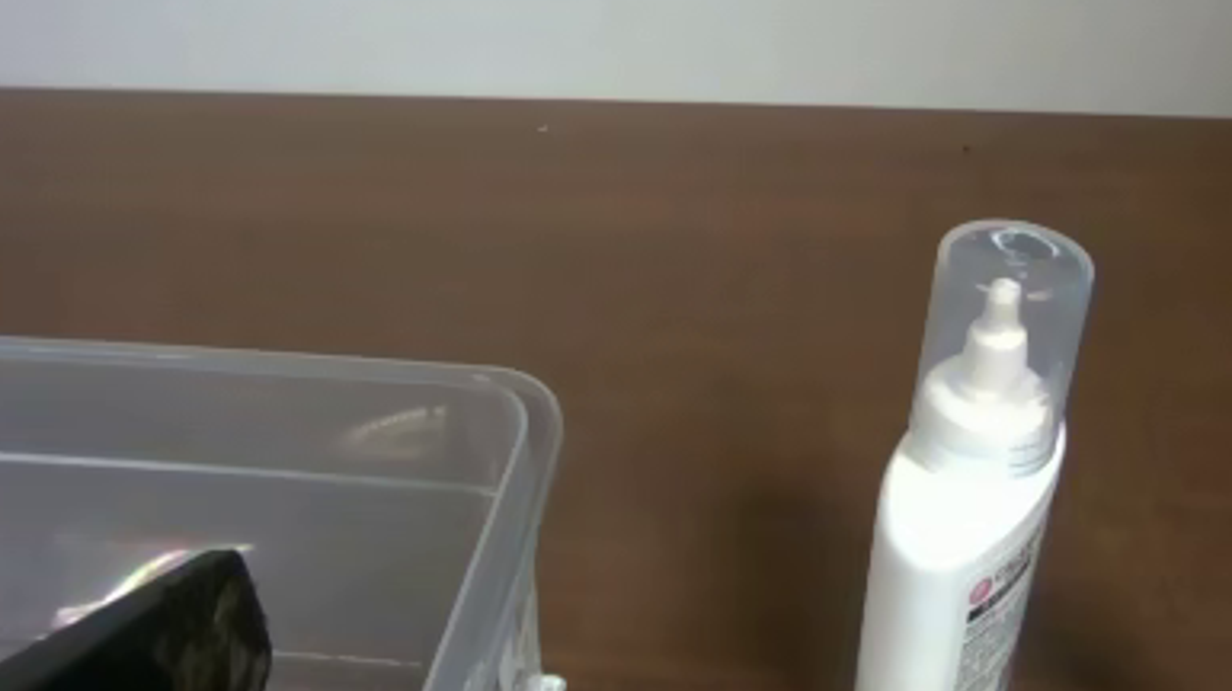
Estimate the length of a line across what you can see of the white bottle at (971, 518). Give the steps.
Real size ~ 3.4 cm
Edges: (880, 496), (1038, 535)
Size in pixels = sqrt((1038 - 880)**2 + (535 - 496)**2) = 163 px
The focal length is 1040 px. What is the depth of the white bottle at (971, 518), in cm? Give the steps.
Distance = focal length * real size / size in pixels = 1040 * 3.4 / 163 = 21.7 cm
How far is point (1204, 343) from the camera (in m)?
0.423
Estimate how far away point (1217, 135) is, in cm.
59.9
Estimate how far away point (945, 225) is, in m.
0.504
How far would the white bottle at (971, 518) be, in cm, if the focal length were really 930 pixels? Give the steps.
Distance = focal length * real size / size in pixels = 930 * 3.4 / 163 = 19.4 cm
